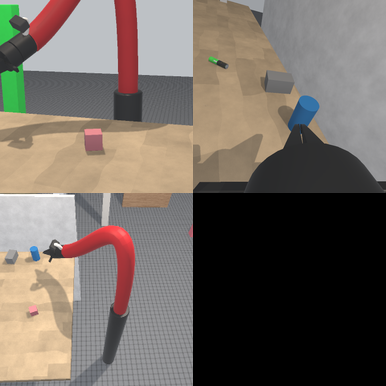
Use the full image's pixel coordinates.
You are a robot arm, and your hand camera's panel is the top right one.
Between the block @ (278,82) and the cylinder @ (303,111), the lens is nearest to the cylinder.
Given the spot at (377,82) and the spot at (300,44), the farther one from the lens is the spot at (300,44).
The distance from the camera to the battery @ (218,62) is 0.35 m.
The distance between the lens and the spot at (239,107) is 0.28 m.
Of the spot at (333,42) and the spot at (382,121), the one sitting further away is the spot at (333,42).
